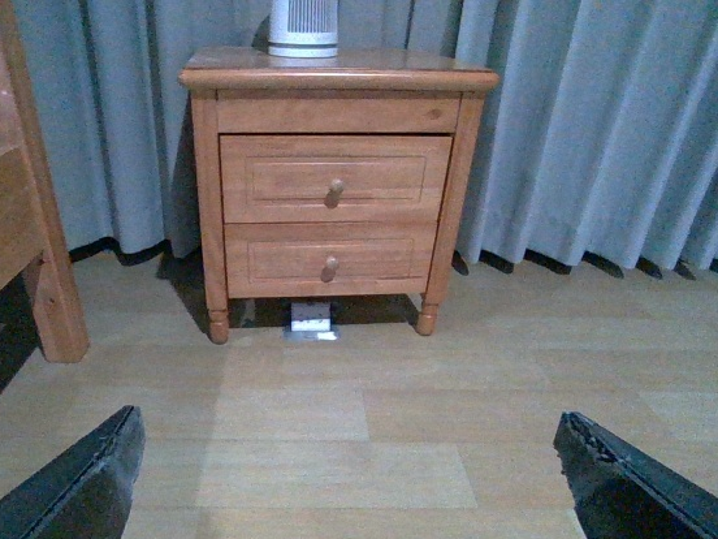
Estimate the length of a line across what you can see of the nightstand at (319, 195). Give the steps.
Actual size: about 44.1 cm
Edges: (199, 195), (463, 195)
Apparent size = 463 - 199 = 264 px
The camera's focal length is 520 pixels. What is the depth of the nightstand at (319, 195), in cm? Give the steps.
Distance = focal length * actual size / apparent size = 520 * 44.1 / 264 = 86.9 cm
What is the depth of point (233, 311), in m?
1.12
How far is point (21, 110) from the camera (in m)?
0.71
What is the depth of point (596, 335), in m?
1.09
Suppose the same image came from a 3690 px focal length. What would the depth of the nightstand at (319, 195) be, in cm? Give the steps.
Distance = focal length * actual size / apparent size = 3690 * 44.1 / 264 = 616.4 cm
